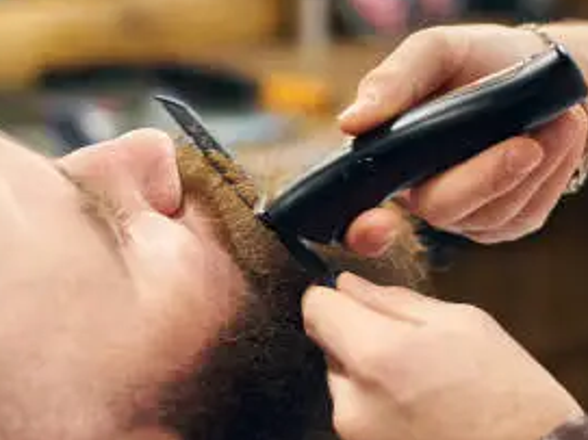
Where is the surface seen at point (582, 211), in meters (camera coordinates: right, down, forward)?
(0.52, -0.02, 2.64)

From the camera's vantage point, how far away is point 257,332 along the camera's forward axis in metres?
1.11

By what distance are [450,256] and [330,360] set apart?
0.41 m

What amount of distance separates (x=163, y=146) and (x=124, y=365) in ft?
0.65

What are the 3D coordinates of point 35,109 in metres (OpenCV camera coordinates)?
(-0.38, -0.16, 2.12)

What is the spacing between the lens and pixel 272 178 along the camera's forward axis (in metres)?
1.13

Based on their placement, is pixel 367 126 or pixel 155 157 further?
pixel 155 157

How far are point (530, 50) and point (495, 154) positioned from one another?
0.76ft

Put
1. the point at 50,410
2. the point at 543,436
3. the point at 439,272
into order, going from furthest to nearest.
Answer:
the point at 439,272
the point at 50,410
the point at 543,436

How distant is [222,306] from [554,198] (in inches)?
11.6

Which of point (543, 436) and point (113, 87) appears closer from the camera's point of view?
point (543, 436)

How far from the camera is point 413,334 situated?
2.97 ft

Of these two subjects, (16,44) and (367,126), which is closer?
(367,126)

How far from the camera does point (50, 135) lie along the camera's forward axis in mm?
1826

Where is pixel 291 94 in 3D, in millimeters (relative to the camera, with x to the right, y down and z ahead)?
(-3, -187, 2180)

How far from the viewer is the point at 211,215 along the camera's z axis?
3.70ft

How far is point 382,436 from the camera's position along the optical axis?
2.94ft

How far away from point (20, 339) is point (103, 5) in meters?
1.50

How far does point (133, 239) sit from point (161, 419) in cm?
14

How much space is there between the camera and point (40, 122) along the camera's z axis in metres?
2.00

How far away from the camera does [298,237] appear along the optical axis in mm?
1009

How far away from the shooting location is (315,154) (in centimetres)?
113

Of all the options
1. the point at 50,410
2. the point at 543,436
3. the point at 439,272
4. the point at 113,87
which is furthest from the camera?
the point at 113,87
